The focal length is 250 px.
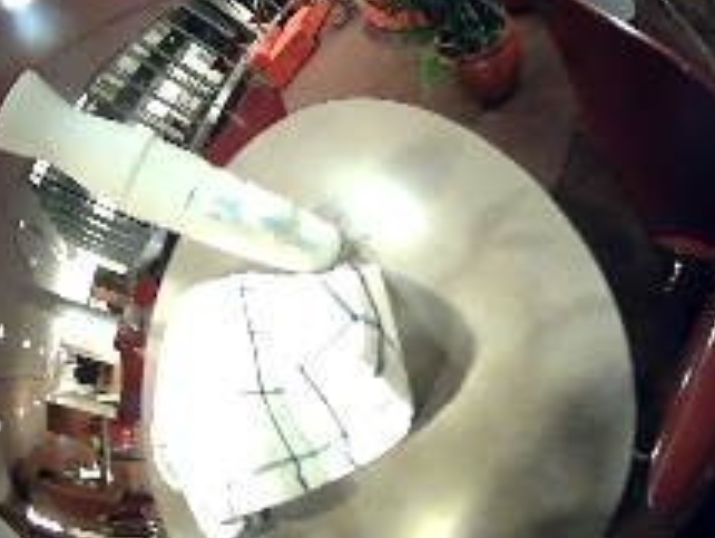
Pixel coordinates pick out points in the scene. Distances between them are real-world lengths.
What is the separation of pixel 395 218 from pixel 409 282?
0.166 ft

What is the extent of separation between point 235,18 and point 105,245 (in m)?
4.921

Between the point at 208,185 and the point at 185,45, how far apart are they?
20.559 ft

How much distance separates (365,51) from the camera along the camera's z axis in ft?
6.207

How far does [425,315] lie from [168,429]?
366 mm

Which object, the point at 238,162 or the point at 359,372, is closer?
the point at 359,372

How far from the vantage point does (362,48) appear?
1949mm

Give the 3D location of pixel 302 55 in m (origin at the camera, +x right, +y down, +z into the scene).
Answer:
(-0.798, -3.229, 2.924)

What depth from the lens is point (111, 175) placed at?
94mm

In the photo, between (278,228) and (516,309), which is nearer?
(516,309)

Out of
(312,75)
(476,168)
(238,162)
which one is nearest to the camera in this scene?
(476,168)

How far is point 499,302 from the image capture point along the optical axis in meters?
0.133

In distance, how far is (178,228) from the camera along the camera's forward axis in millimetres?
138

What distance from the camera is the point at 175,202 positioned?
0.123 metres

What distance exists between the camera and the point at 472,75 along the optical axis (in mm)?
793

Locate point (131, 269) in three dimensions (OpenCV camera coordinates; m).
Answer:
(-4.383, 0.170, 3.812)

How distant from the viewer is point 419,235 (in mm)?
172

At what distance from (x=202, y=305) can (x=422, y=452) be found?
274 mm

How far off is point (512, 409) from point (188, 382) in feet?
1.012

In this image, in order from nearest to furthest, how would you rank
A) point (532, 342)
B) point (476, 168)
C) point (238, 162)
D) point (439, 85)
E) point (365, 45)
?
point (532, 342) → point (476, 168) → point (238, 162) → point (439, 85) → point (365, 45)

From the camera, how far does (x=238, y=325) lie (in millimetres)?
231

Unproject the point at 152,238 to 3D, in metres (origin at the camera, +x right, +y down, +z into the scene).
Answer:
(-3.891, -0.442, 3.846)

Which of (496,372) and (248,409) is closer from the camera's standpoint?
(496,372)
